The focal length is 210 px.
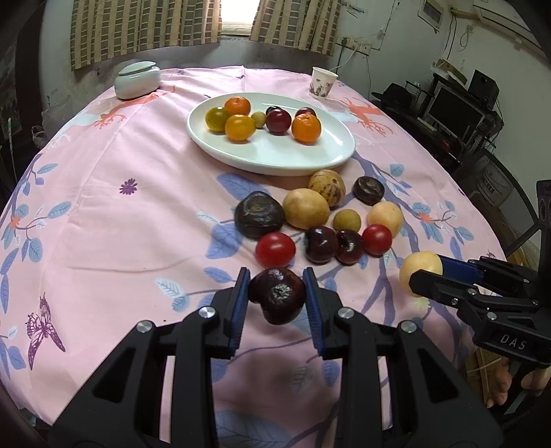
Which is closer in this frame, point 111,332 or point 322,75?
point 111,332

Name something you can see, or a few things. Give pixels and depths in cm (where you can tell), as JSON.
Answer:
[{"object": "dark plum", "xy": [277, 295], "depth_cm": 10.2}, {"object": "white oval plate", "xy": [276, 160]}, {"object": "lidded jar", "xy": [138, 80], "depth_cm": 36.3}]

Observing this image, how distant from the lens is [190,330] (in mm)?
66

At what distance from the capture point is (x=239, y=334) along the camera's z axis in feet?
0.263

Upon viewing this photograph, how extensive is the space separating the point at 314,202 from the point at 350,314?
0.130 m

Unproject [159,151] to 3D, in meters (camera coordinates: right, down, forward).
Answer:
(-0.164, -0.095, 0.257)

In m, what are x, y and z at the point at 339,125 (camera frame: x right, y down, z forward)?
(0.112, -0.163, 0.335)

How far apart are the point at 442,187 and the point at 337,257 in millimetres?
324

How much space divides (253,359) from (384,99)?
4.891ft

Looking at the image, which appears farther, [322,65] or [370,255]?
[322,65]

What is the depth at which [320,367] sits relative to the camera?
11.1 centimetres

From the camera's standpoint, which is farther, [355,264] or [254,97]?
[254,97]

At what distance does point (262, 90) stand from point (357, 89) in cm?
106.5

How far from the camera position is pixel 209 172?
0.797 feet

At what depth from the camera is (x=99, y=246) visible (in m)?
0.151

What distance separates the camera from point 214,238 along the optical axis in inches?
7.23

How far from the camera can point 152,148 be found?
259mm

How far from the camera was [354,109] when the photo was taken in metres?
0.486
